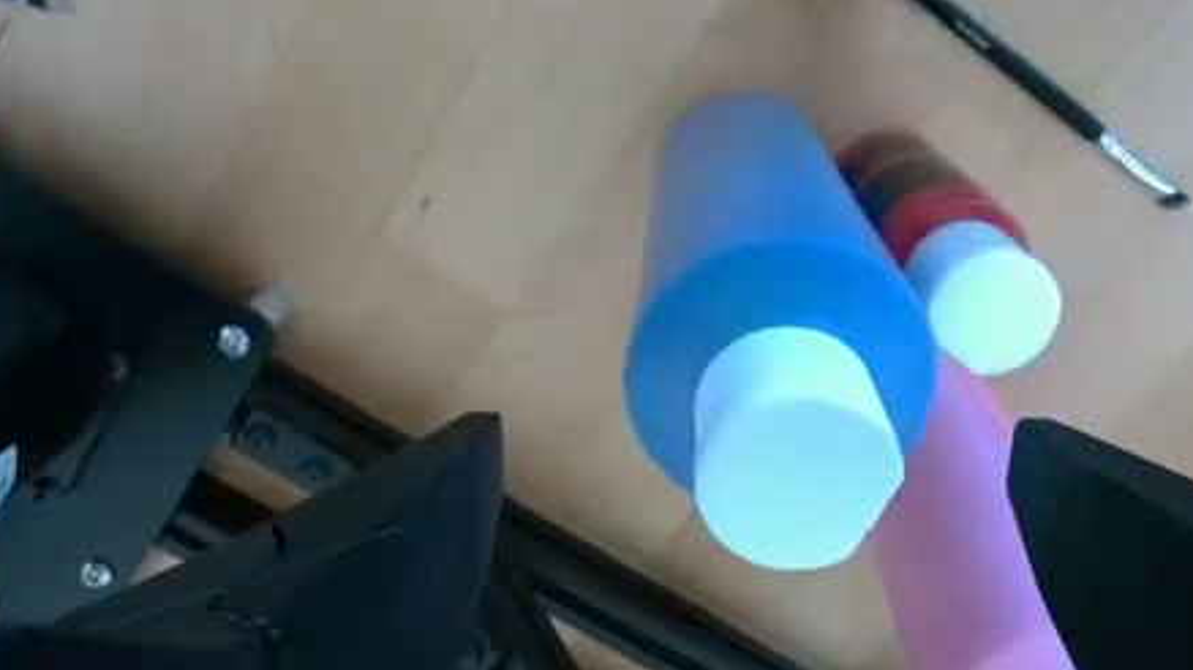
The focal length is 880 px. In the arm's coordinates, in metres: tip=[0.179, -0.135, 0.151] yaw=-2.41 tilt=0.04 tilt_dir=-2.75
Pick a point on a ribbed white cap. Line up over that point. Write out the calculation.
Ribbed white cap: pixel (802, 464)
Going straight down, the gripper lands at: (749, 432)
Offset right in the image ~ 0.007 m
Offset up in the image ~ -0.004 m
Image right, in the arm's axes = (cos(yaw), sin(yaw)) = (cos(-2.41), sin(-2.41)) = (-0.744, -0.668)
Image up, in the arm's axes = (-sin(yaw), cos(yaw)) = (0.668, -0.744)
Move = offset right * image right + offset up * image up = 0.007 * (-0.744, -0.668) + (-0.004) * (0.668, -0.744) = (-0.008, -0.002) m
Target = tip + move = (0.179, -0.135) + (-0.008, -0.002) = (0.171, -0.137) m
Distance to move = sqrt((-0.008)**2 + (-0.002)**2) = 0.008 m
Lined up before moving (within 0.02 m)? 0.008 < 0.02, so yes
